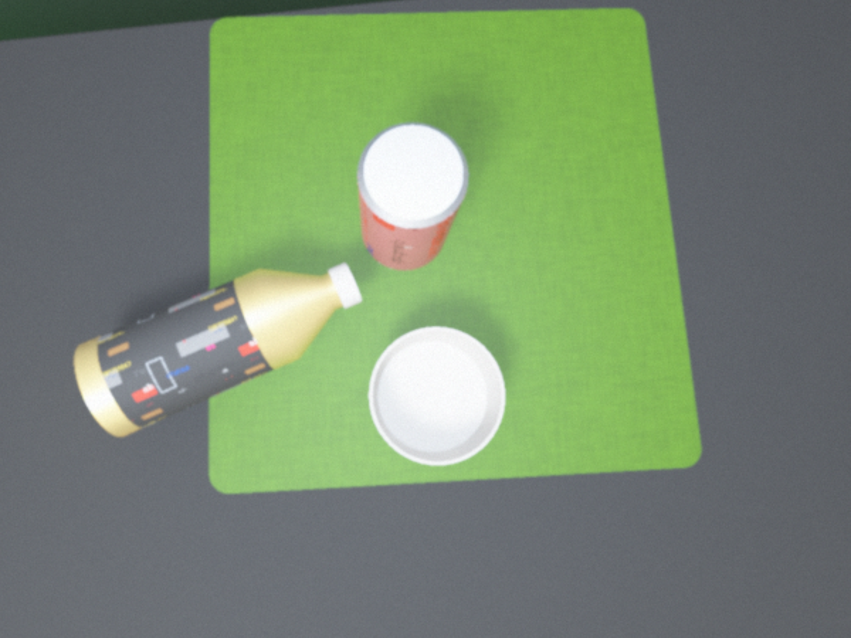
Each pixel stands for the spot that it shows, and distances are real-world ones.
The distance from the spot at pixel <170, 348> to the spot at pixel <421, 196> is 18.5 cm.
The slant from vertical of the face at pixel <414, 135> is 90 deg.
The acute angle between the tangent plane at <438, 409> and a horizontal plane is 0 deg.
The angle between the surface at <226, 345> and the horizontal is 20 deg.
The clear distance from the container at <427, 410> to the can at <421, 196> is 5.0 cm.
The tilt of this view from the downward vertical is 9 deg.
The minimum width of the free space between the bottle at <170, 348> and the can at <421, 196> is 2.3 cm.
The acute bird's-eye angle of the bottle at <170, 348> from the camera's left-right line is 25 deg.
